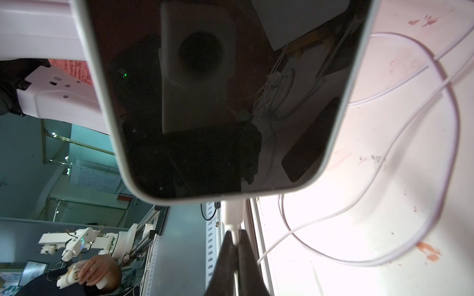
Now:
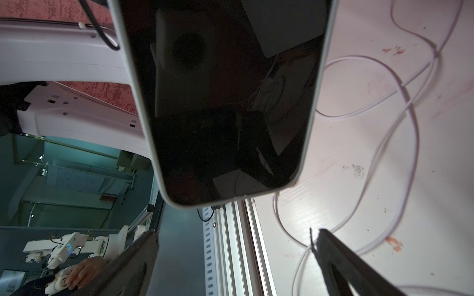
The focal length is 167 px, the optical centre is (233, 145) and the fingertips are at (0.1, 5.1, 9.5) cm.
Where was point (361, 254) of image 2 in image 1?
[383, 262]
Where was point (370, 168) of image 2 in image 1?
[394, 158]
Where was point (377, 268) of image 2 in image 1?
[405, 283]
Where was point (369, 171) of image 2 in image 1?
[392, 162]
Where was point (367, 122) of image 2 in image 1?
[390, 106]
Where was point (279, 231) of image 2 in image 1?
[285, 233]
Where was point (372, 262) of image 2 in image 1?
[398, 274]
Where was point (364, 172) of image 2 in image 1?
[386, 163]
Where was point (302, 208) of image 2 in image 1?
[311, 206]
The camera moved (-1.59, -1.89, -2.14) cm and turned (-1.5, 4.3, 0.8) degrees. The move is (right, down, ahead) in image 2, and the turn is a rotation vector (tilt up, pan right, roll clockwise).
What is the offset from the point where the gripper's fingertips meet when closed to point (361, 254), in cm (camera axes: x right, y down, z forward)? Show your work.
Same point in image 1: (383, 262)
Lens distortion: small
With the camera's turn undone = (383, 262) rotated by (1.5, -4.3, -0.8) degrees = (361, 247)
Disparity in y = 247 - 254 = -7 px, too small to triangulate
Depth by eye ≈ 17.6 cm
Right of the camera ≈ 13.5 cm
Down from the camera ≈ 10.8 cm
From the fingertips = (right, down, depth) - fingertips = (13.5, 10.8, 17.6) - (0.1, 5.1, 9.5) = (13.4, 5.7, 8.1) cm
If I closed now, would that point be between the fingertips? no
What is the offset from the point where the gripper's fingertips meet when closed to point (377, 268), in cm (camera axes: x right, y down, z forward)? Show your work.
Same point in image 1: (405, 283)
Lens distortion: small
With the camera's turn undone = (405, 283) rotated by (1.5, -4.3, -0.8) degrees = (380, 265)
Disparity in x = 380 - 377 = 3 px, too small to triangulate
Depth by eye ≈ 16.4 cm
Right of the camera ≈ 14.2 cm
Down from the camera ≈ 11.4 cm
From the fingertips = (right, down, depth) - fingertips = (14.2, 11.4, 16.4) - (0.1, 5.1, 9.5) = (14.1, 6.3, 6.9) cm
If I closed now, would that point be between the fingertips? no
